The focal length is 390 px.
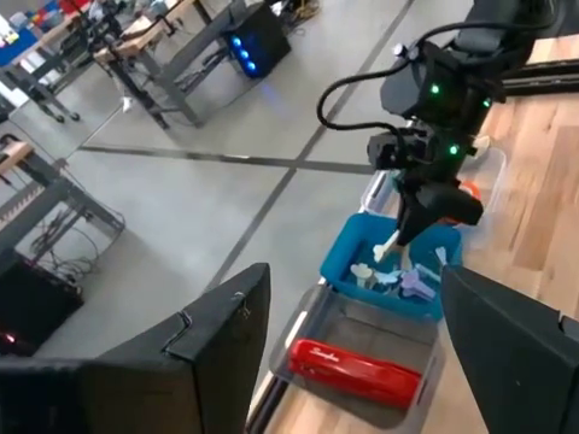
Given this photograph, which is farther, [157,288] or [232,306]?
[157,288]

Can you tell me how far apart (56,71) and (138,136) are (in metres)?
1.740

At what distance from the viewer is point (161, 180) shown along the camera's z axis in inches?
130.42

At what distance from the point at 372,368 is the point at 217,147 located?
9.590 ft

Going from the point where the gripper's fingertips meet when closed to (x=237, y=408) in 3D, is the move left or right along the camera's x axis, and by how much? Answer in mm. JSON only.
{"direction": "left", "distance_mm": 29}

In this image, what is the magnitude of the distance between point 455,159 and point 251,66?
3.490m

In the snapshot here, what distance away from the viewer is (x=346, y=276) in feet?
2.074

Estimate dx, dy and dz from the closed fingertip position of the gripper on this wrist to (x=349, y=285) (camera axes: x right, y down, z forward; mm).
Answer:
(66, 76, 438)

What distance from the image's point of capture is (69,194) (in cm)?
281.6

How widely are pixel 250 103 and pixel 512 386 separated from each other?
356.4cm

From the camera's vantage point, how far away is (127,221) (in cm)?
314.3

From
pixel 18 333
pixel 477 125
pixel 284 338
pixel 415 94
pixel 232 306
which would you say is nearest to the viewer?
pixel 232 306

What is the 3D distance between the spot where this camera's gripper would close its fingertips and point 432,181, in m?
0.374

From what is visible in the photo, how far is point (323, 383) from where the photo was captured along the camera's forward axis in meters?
0.473

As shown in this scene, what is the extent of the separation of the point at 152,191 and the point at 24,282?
111.5 cm

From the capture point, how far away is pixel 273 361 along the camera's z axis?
0.515 meters

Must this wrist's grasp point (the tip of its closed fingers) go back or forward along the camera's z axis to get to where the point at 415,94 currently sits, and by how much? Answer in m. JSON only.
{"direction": "forward", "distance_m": 0.270}

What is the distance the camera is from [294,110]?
299.6cm

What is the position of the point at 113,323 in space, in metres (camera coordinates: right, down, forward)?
(-1.031, 0.631, 2.375)

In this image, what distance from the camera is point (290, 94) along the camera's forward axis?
3.208 metres

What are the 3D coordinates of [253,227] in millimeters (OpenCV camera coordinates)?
(-203, 60, 2311)

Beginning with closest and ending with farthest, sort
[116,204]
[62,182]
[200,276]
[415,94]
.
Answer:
[415,94]
[200,276]
[62,182]
[116,204]

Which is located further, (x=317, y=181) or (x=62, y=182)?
(x=62, y=182)

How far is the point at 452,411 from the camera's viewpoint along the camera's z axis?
0.439m

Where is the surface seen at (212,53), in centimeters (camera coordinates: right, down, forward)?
(-71.8, -155.0, 376.7)

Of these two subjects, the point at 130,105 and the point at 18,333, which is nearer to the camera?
the point at 18,333

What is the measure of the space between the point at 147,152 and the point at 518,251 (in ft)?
12.414
